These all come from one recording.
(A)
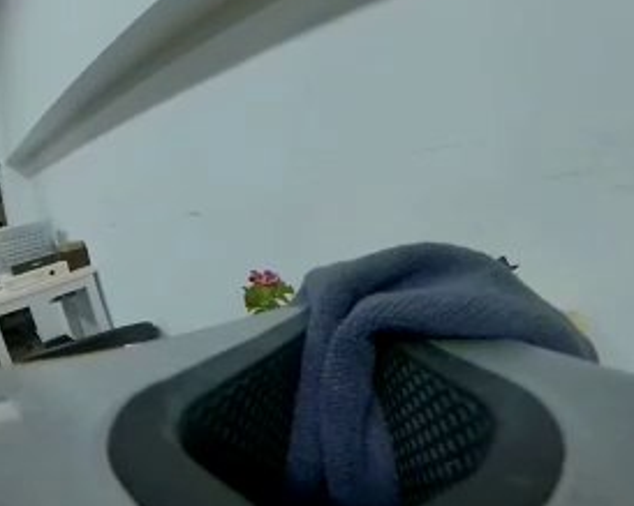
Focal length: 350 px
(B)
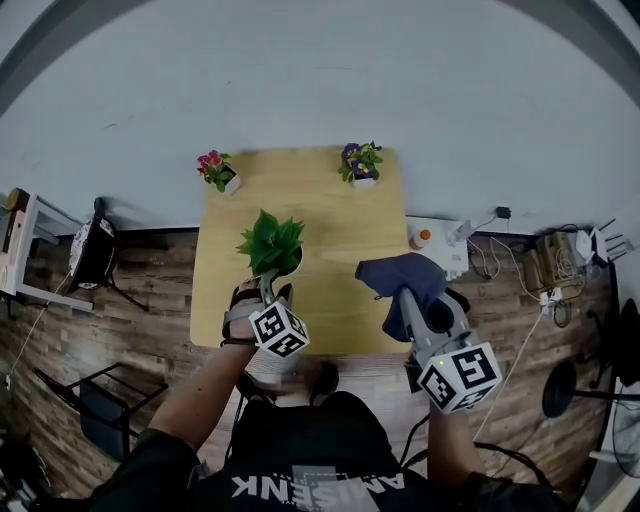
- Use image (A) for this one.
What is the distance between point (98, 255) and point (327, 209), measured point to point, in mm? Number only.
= 1432
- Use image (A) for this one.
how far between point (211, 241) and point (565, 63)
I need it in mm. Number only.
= 926
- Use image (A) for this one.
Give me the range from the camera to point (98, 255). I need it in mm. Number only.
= 1629
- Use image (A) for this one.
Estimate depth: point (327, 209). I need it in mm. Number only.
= 706
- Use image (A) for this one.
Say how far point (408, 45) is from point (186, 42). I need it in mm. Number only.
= 634
